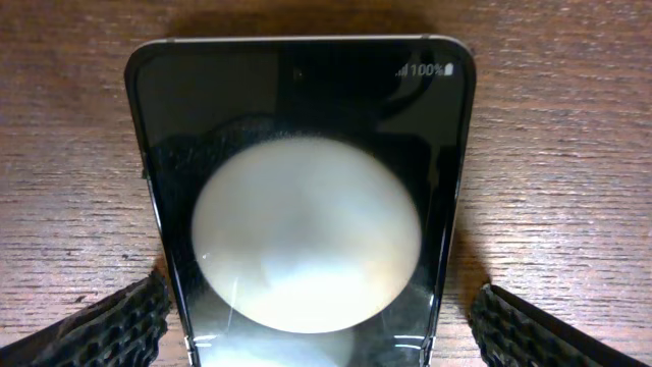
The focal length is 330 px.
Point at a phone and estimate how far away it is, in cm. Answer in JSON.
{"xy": [370, 93], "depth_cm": 7.2}
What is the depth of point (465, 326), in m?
0.103
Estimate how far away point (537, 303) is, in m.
0.099
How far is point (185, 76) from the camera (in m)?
0.071
